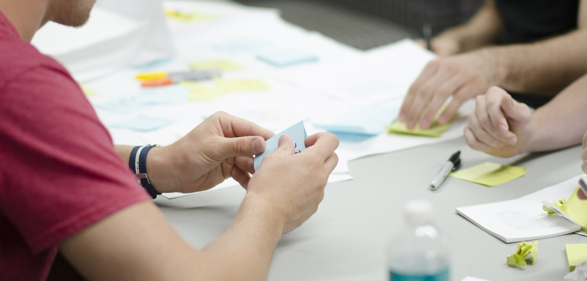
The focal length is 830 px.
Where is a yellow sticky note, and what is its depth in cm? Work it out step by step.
Pixel: (489, 173)
Opposite edges: (448, 175), (525, 172)
Span in pixels = sqrt((525 - 448)^2 + (175 - 172)^2) = 77 px
Physical span ≈ 9.0 cm
Depth = focal length * physical span / span in pixels = 830 * 9.0 / 77 = 97.0 cm
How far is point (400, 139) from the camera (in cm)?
107.7
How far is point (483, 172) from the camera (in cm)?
97.4
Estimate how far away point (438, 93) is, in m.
1.110
